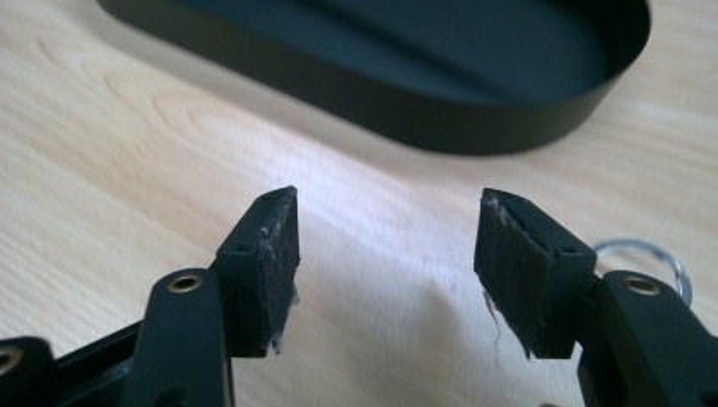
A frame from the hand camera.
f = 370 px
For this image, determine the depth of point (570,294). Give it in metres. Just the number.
0.070
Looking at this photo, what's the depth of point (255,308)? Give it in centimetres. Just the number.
6.9
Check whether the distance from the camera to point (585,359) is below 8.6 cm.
yes
